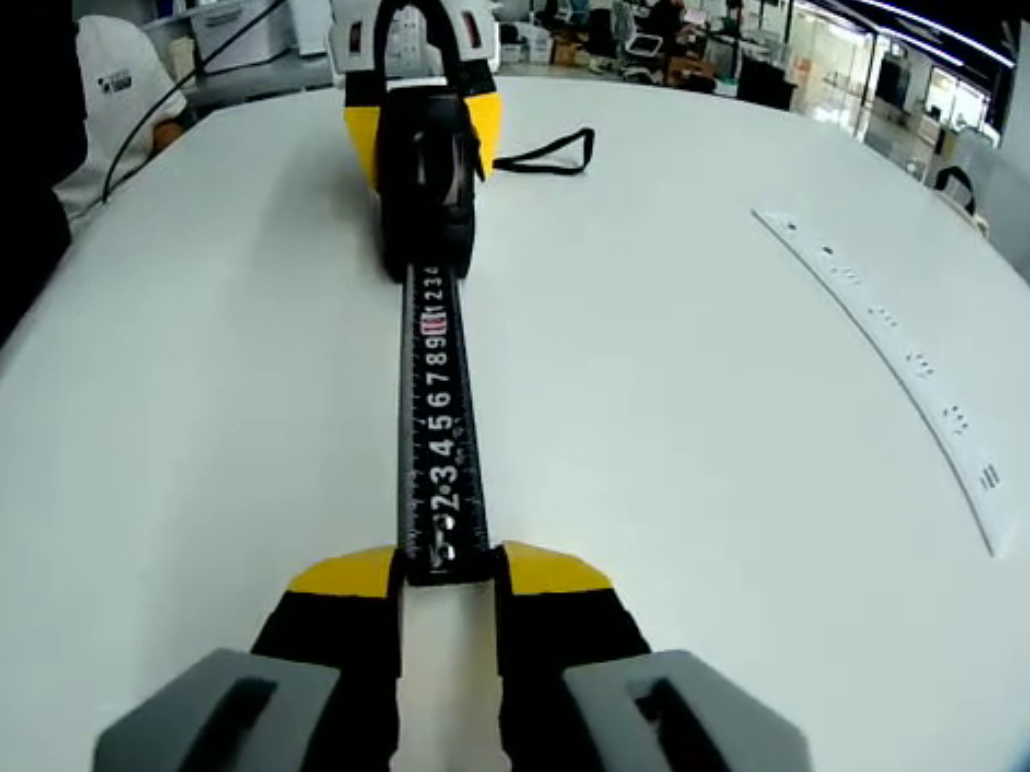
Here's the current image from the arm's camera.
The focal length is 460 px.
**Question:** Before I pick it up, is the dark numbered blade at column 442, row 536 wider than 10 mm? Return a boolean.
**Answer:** True

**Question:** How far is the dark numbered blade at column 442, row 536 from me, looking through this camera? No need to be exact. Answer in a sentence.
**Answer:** Along the camera's viewing axis, the dark numbered blade at column 442, row 536 is 0.12 m out.

